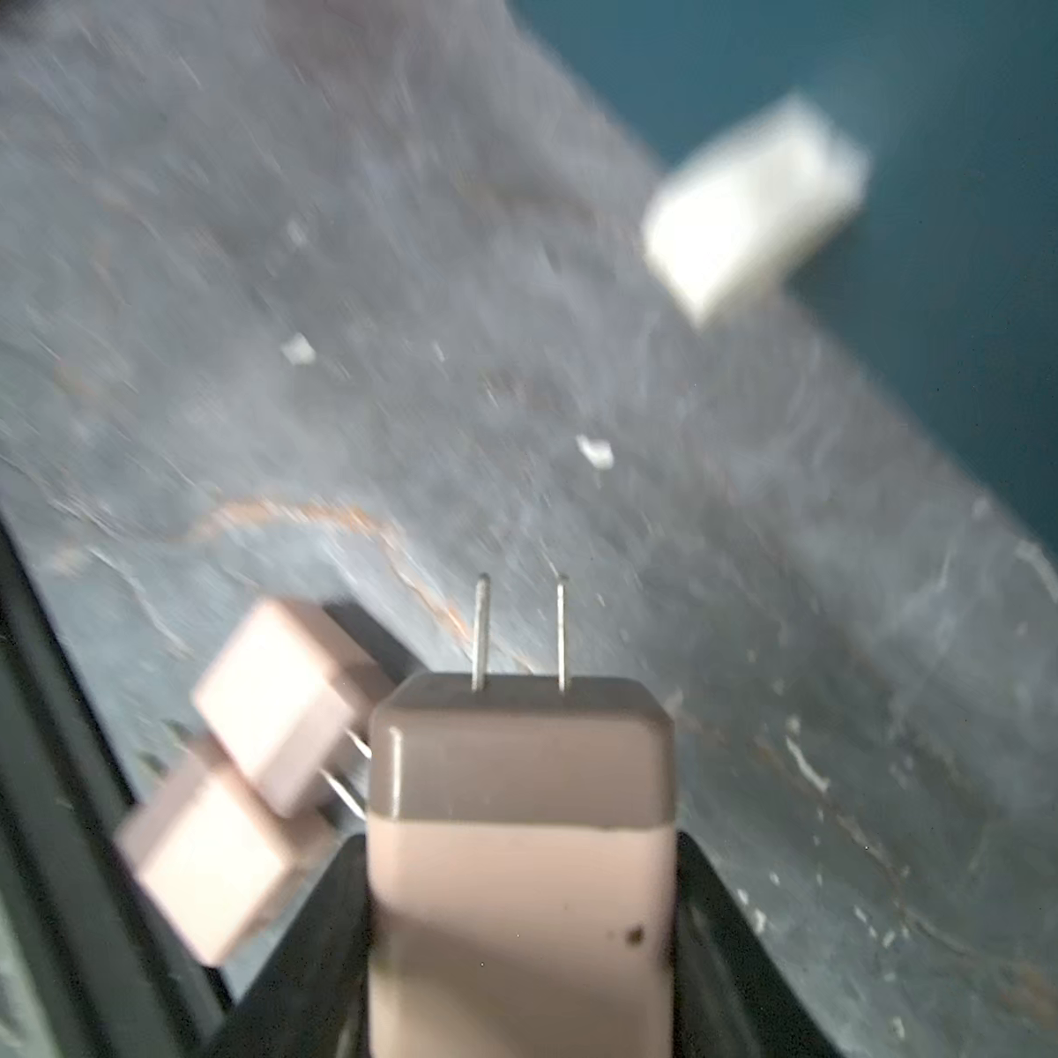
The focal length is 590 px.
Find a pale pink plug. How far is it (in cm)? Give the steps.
Position in the image: (289, 689)
Edges: (228, 640), (354, 765)
Apparent size = sqrt((354 - 228)^2 + (765 - 640)^2) = 177 px
True size: about 5.1 cm
Distance from the camera = focal length * true size / apparent size = 590 * 5.1 / 177 = 17.0 cm
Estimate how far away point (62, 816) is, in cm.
20.8
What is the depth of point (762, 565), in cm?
16.5
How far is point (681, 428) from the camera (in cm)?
17.7
